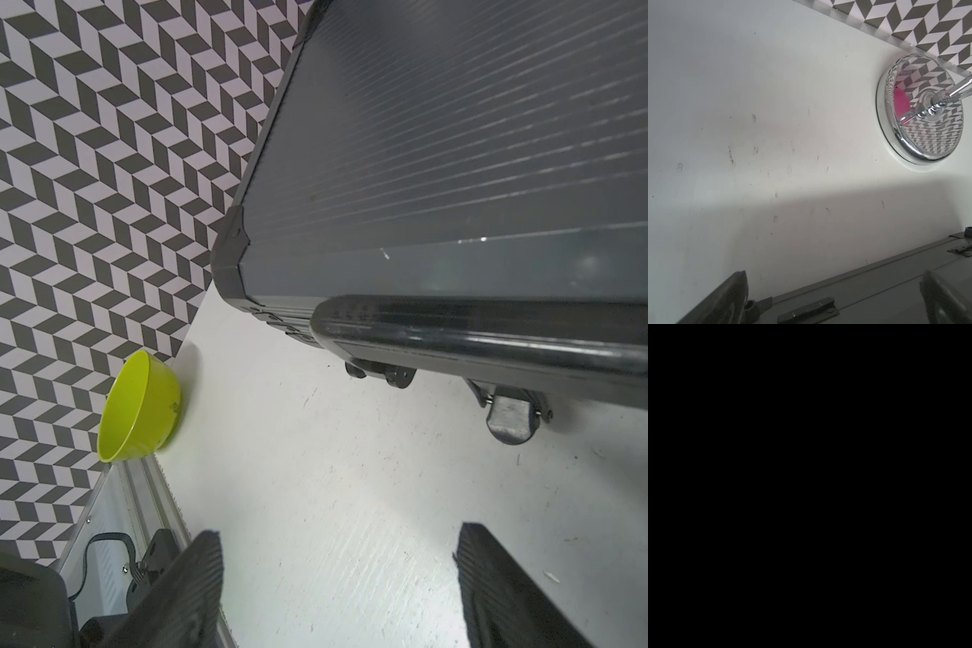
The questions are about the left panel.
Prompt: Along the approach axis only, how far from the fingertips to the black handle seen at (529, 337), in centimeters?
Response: 1 centimeter

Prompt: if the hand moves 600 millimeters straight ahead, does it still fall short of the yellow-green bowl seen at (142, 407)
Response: no

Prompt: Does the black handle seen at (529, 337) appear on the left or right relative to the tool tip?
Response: right

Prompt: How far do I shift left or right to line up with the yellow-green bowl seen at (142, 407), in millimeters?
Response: 162 millimeters to the left

